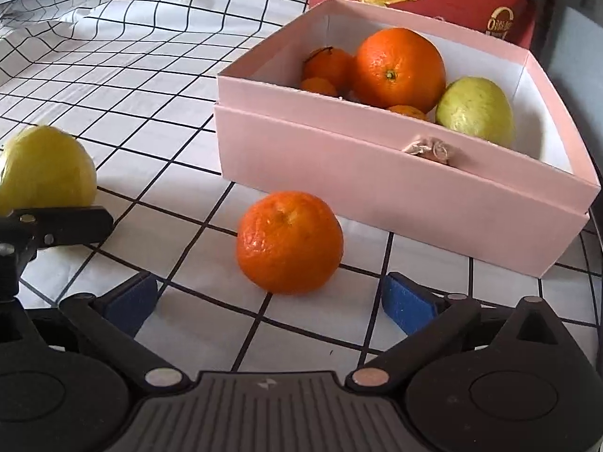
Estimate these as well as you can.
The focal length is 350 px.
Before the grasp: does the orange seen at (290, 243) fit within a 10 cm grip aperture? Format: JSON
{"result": true}
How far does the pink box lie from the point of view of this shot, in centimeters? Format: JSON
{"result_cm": 13.4}
